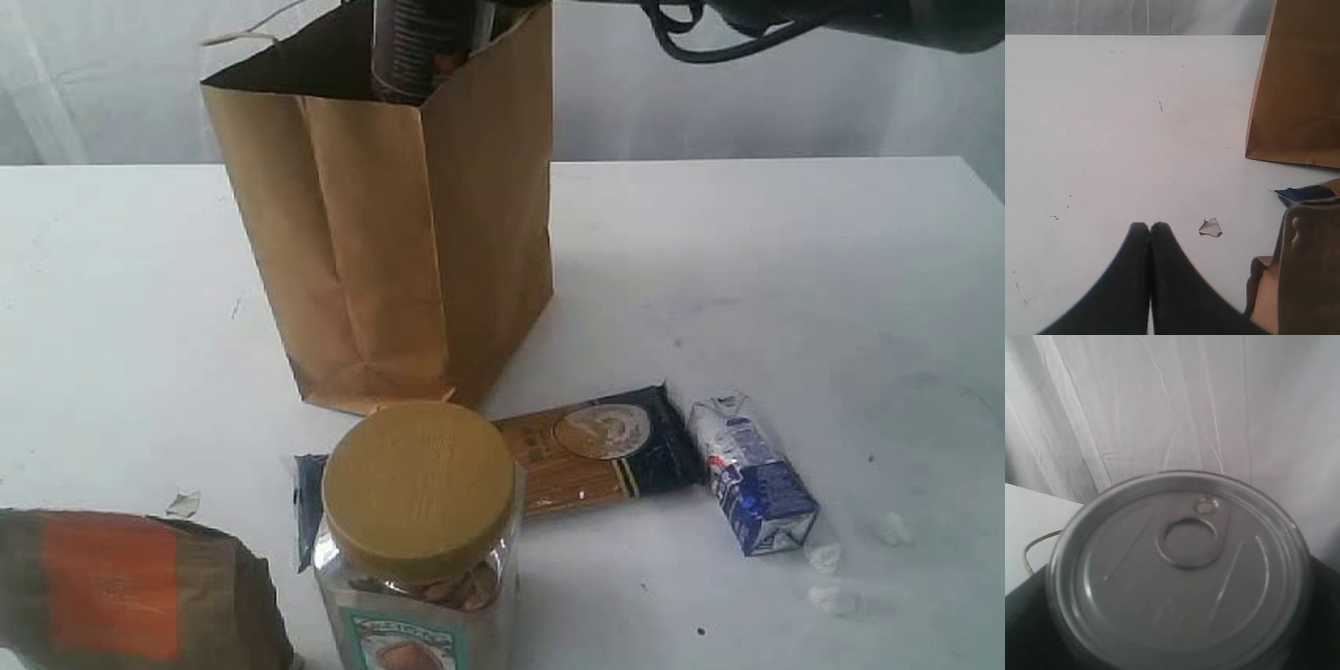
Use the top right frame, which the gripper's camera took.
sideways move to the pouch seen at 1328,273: 72 mm right
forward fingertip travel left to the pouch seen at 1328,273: 16 mm
